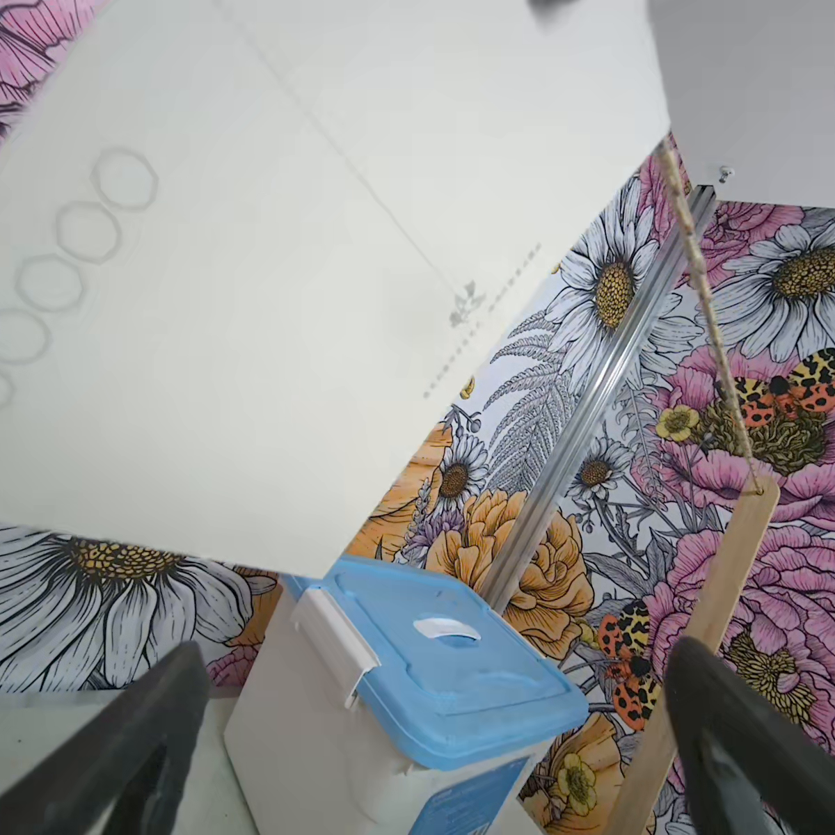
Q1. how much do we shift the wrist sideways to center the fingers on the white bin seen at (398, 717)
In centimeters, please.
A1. Compared with the fingertips, the white bin sits off to the side by 3.0 cm to the left.

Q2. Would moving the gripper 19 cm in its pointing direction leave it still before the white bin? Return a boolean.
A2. False

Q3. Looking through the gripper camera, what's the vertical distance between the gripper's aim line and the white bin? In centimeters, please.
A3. The tool-frame vertical offset from the gripper line to the white bin comes out to 23.5 cm down.

